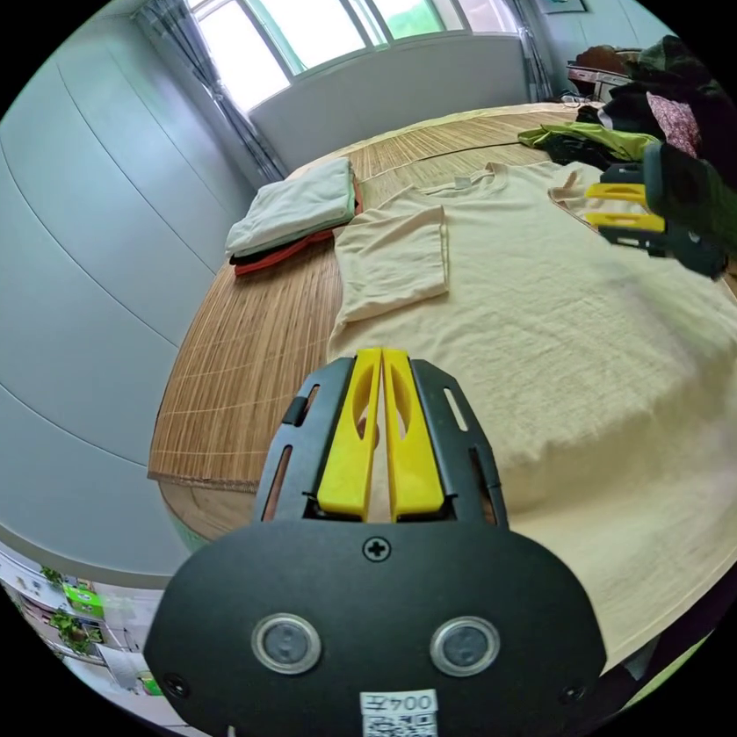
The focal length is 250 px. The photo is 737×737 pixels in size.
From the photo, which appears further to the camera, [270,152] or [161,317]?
[270,152]

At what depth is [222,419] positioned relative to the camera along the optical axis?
0.367 metres

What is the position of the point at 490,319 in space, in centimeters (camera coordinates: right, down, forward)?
(14.8, -5.9, 27.5)

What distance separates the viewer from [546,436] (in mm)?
191

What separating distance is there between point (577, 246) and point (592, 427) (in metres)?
0.278

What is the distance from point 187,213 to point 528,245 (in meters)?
1.860

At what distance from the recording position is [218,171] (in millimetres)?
1404

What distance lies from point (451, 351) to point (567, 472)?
179 millimetres

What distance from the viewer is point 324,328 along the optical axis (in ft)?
1.274

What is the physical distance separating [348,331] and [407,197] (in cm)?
39.9

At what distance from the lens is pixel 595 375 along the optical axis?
0.629 feet

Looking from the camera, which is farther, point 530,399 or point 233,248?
point 233,248

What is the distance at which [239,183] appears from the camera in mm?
1650

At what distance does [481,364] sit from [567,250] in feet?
0.788

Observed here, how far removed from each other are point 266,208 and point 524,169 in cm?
71.6

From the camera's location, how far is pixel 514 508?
0.610 ft

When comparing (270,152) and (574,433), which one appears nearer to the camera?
(574,433)

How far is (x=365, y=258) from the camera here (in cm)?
43.4

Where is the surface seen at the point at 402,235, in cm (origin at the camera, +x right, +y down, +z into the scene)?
(6.4, -24.9, 42.4)

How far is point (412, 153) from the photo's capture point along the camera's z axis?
0.705 metres

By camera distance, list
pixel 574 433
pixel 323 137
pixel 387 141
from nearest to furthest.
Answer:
pixel 574 433, pixel 387 141, pixel 323 137

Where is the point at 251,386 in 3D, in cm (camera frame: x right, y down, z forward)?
(-19.3, 3.0, 38.4)

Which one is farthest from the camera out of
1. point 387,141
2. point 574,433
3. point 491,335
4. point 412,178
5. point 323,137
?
point 323,137
